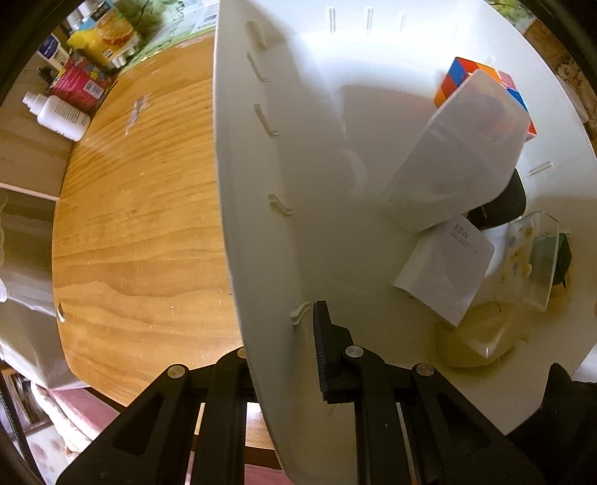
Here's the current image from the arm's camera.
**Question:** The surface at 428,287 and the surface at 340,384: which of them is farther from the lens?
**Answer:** surface at 428,287

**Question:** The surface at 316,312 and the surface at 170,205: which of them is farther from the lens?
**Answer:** surface at 170,205

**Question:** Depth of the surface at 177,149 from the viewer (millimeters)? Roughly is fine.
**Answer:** 162

